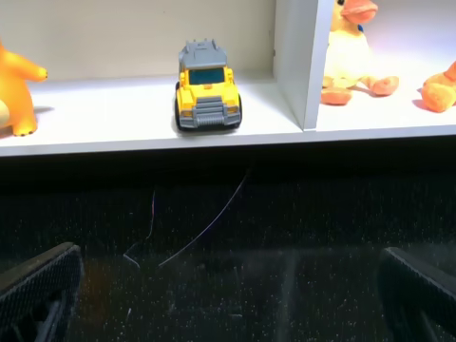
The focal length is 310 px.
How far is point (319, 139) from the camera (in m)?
0.29
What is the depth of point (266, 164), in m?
0.42
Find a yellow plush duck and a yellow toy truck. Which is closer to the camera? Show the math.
Yellow plush duck: pixel (348, 66), depth ≈ 34.4 cm
Yellow toy truck: pixel (209, 100), depth ≈ 27.1 cm
Depths: 27.1 < 34.4
Closer: yellow toy truck
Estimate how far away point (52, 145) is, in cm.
29.9
